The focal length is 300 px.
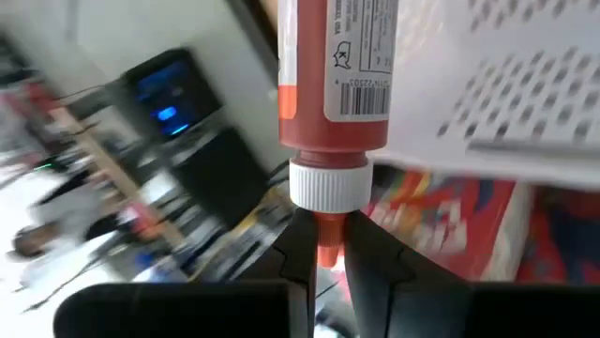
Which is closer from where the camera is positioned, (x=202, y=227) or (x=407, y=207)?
(x=407, y=207)

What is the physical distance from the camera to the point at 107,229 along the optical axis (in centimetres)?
256.2

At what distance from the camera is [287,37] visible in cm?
7.7

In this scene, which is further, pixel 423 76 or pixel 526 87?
pixel 423 76

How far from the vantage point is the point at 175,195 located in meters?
2.902

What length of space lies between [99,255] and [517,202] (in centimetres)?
306.3

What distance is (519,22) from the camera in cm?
13.1

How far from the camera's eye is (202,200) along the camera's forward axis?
2.156 meters

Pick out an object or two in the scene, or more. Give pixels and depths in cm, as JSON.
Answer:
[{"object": "red bottle", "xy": [335, 76], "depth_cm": 7.2}]

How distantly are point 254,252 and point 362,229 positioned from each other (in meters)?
3.565

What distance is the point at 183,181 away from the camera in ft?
6.928

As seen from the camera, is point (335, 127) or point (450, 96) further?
point (450, 96)

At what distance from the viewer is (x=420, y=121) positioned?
12.7cm

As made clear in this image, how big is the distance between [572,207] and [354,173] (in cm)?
10.5

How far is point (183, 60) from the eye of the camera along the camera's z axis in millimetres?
2071

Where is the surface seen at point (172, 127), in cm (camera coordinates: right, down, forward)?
(-89.6, -30.5, 207.7)

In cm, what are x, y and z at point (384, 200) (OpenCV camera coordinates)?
(3.8, 1.3, 13.9)

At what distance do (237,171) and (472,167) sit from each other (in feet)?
7.486
